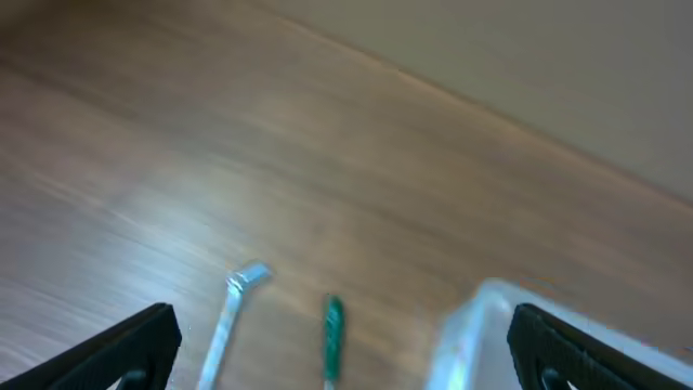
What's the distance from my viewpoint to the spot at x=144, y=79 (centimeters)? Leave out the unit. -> 43.6
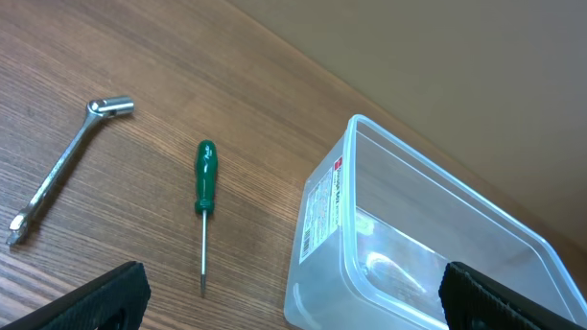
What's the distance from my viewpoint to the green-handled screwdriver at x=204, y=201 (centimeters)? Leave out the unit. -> 25.1
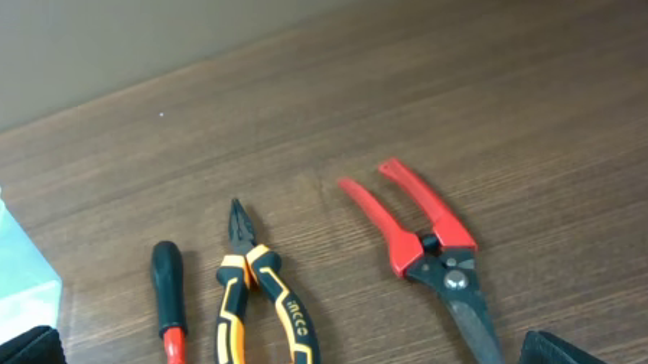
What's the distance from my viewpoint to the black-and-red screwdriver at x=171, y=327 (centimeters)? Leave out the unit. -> 27.7
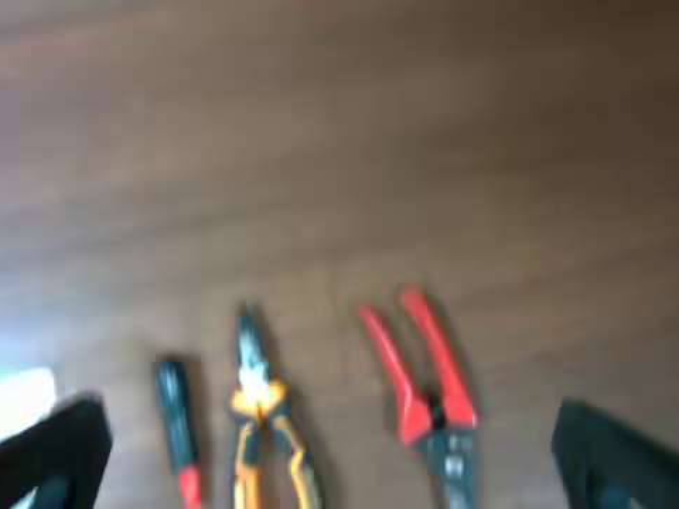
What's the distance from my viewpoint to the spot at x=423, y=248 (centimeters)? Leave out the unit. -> 35.0
